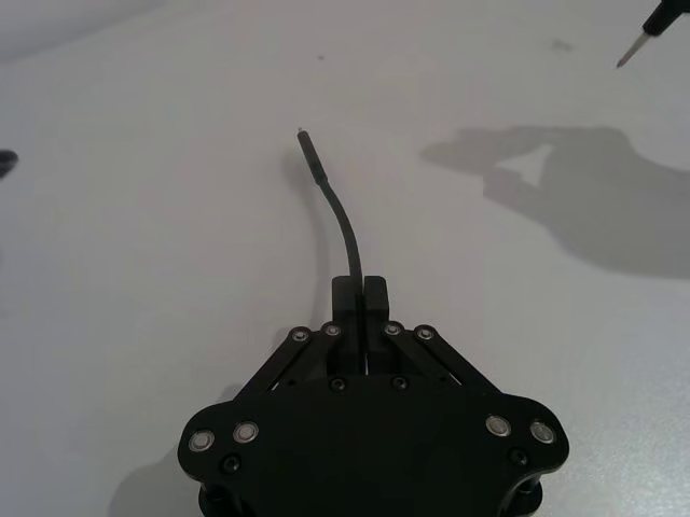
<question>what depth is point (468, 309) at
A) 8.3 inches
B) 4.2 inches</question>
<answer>A</answer>
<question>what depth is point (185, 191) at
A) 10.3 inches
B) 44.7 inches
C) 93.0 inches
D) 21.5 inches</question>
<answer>A</answer>
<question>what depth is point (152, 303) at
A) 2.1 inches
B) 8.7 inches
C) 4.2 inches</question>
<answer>B</answer>
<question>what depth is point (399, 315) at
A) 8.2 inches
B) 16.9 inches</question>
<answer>A</answer>
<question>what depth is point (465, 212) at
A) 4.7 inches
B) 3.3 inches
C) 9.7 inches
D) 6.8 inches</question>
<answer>C</answer>
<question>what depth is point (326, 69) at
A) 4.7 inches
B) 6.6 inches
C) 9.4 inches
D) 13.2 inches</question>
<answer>D</answer>
